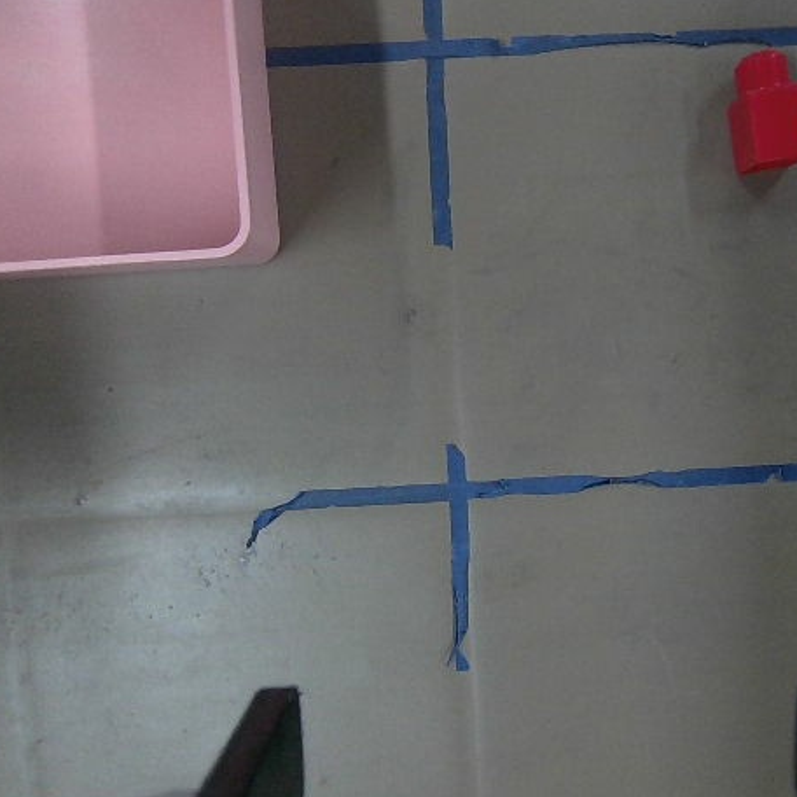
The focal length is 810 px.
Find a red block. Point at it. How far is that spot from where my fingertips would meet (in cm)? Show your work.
Where the fingertips would meet: pixel (545, 707), depth ≈ 16.0 cm
Red block: pixel (769, 112), depth ≈ 41.1 cm
Ahead = object depth - fingertip depth = 41.1 - 16.0 = 25.1 cm
Right of the fingertips ≈ 13.1 cm
Down from the fingertips ≈ -20.8 cm
Distance = √(ahead² + right² + down²) = √(25.1² + 13.1² + (-20.8)²) = 35.1 cm
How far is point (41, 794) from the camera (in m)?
0.454
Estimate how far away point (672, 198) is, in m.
0.444
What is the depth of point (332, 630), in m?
0.453
